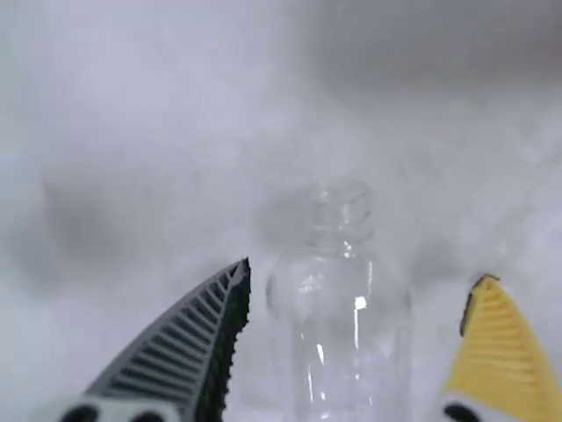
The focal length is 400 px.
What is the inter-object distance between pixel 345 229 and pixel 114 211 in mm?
76

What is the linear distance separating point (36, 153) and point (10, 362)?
92 mm

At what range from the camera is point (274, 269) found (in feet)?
0.449

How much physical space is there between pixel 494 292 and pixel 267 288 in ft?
0.235

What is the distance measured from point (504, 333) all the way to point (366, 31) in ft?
0.269

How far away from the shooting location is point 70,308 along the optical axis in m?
0.146

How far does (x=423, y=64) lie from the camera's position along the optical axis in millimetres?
108

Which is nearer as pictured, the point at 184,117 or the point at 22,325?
the point at 184,117

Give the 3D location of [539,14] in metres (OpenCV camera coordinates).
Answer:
(0.067, -0.051, 0.102)

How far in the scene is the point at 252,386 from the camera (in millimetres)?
160

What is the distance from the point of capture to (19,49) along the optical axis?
11.1cm

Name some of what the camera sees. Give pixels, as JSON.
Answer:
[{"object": "topless clear bottle", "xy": [338, 298]}]

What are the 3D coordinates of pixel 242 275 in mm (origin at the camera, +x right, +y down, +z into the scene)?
(-12, 19, 118)

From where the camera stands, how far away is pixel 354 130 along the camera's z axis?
0.382 feet

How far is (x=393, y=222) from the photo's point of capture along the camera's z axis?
12.8 cm

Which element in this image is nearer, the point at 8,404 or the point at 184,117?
the point at 184,117

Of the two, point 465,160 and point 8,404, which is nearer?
point 465,160

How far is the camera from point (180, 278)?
0.140 m
